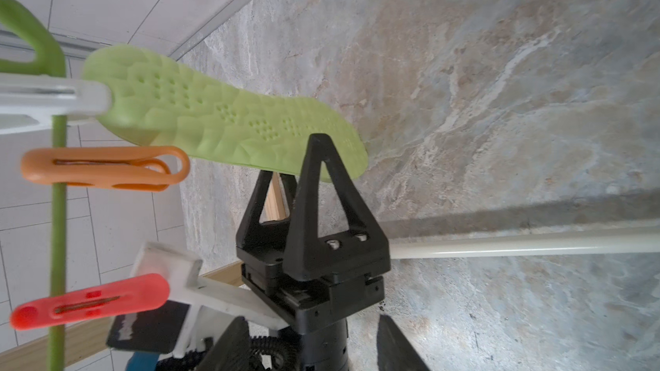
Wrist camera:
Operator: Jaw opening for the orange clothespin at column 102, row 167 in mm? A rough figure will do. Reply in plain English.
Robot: I'd say 17 mm.
